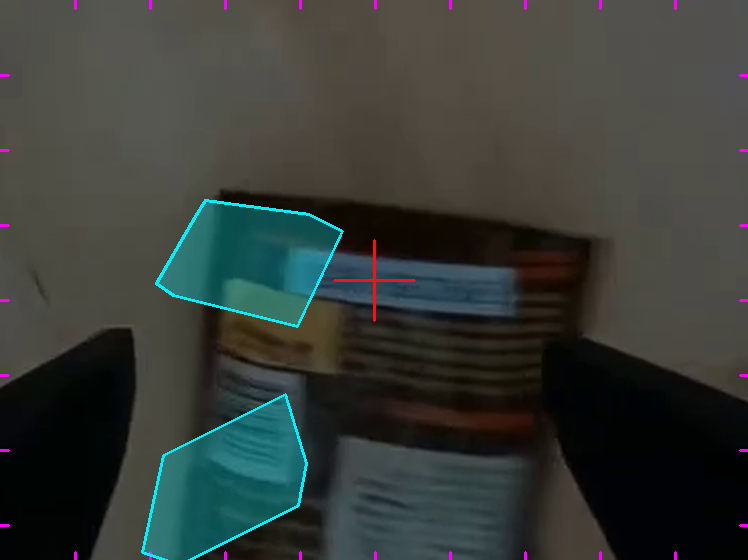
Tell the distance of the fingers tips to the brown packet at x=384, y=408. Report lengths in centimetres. approx. 3.5 cm
